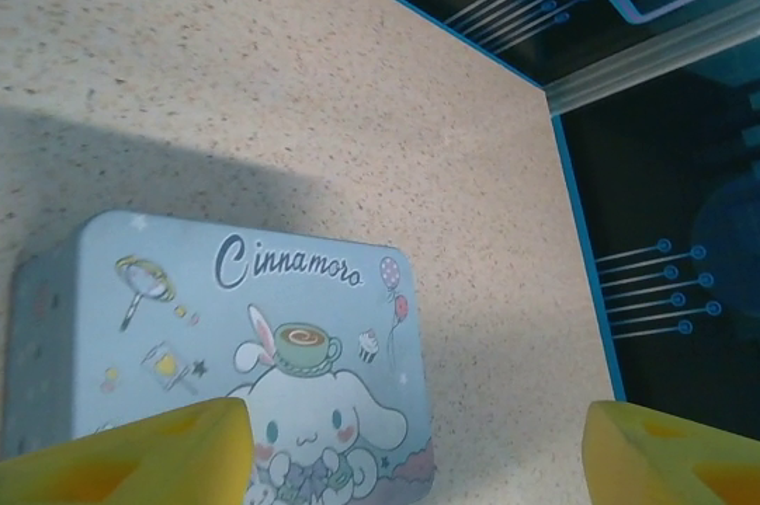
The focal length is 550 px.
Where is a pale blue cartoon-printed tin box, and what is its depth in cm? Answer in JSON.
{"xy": [153, 314], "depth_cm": 18.9}
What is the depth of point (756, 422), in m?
0.659
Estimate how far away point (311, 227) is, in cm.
36.3
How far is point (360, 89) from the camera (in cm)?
44.5
